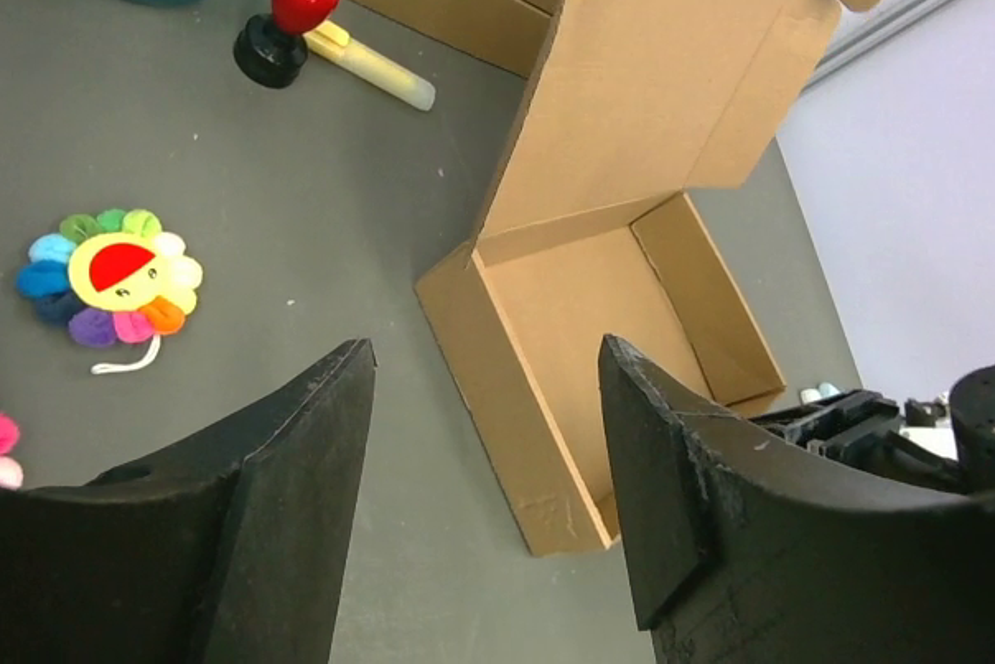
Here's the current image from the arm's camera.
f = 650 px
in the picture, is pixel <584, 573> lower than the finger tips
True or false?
true
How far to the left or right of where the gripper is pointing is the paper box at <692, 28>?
right by 12.8 cm
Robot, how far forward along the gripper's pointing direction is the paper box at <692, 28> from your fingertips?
28.8 cm
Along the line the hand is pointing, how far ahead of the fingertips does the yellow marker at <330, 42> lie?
30.9 cm
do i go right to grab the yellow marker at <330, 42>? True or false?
false
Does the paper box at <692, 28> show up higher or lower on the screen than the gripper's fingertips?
higher
